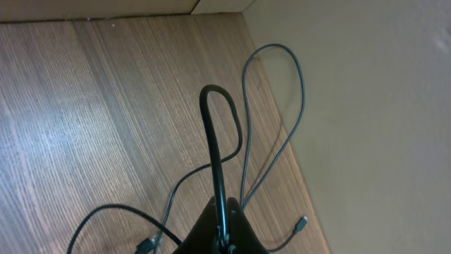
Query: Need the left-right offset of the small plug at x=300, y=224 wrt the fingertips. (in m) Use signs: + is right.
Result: +0.135
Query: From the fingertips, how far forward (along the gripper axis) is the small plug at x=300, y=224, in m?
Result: 0.221
